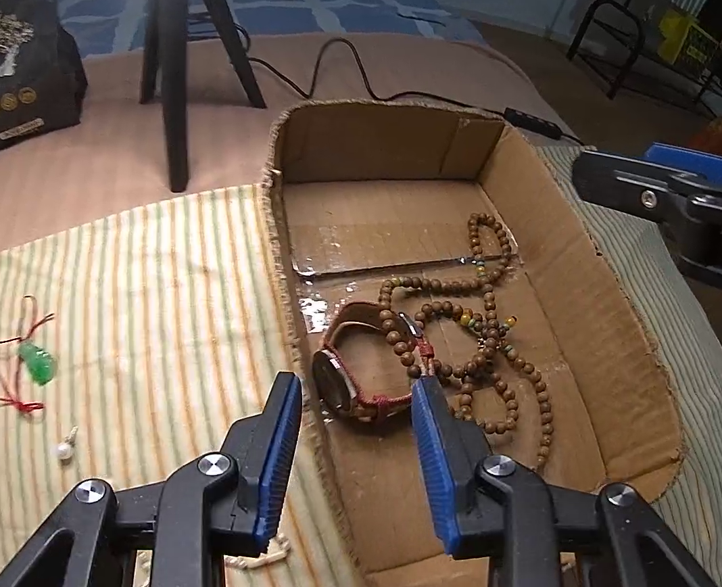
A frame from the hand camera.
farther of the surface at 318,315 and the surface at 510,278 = surface at 510,278
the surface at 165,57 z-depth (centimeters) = 21.7
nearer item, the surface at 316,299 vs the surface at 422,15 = surface at 316,299
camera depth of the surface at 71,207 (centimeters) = 23.8
